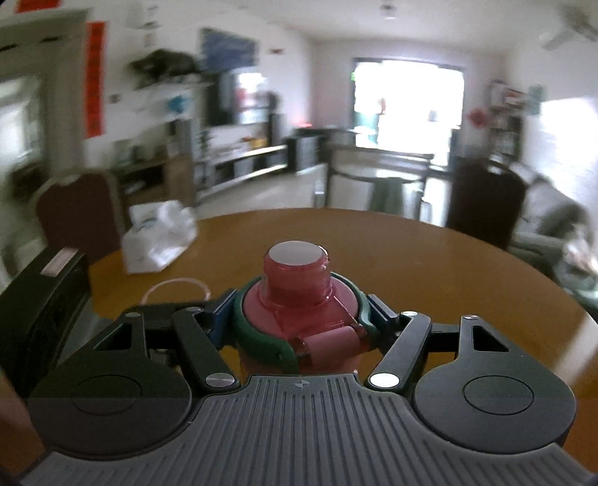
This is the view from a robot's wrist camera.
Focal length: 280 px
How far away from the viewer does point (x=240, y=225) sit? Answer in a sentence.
Seen from the camera, point (x=240, y=225) lies at a depth of 0.67 meters.
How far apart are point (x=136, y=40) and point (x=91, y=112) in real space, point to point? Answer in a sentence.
distance from point (x=136, y=40) to point (x=91, y=112) is roughly 0.99 meters
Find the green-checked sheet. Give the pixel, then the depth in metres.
I can't answer that: there isn't a green-checked sheet in the photo.
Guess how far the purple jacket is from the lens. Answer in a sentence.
I don't see the purple jacket anywhere in the frame.
